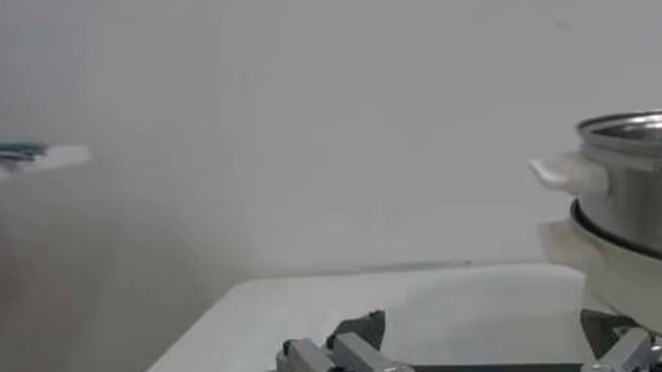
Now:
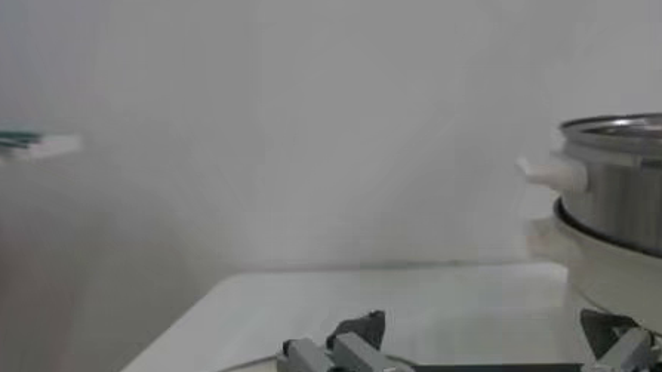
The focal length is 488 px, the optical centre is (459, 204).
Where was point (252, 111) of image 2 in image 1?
[257, 116]
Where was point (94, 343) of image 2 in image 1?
[105, 352]
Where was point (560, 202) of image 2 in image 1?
[577, 206]
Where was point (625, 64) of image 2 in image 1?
[636, 58]
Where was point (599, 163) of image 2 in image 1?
[619, 168]
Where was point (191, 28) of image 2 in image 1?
[193, 33]
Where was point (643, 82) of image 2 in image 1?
[654, 76]
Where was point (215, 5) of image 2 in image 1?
[216, 8]
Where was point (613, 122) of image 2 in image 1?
[631, 119]
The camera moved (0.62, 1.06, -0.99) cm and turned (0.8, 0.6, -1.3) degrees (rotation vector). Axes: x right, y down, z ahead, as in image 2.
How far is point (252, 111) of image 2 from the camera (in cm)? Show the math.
Match in image 1: (257, 116)
Lens distortion: small
Corrected for the turn = (257, 116) rotated by (-0.8, -0.6, 1.3) degrees = (253, 118)
Shift in y = 118 − 111 = 7 px, too small to triangulate
Estimated depth ≈ 63.2 cm
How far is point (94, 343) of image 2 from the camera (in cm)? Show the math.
Match in image 1: (105, 352)
Lens distortion: small
Corrected for the turn = (105, 352) rotated by (-0.8, -0.6, 1.3) degrees = (92, 352)
Shift in y = 352 − 343 = 9 px, too small to triangulate
Estimated depth ≈ 69.8 cm
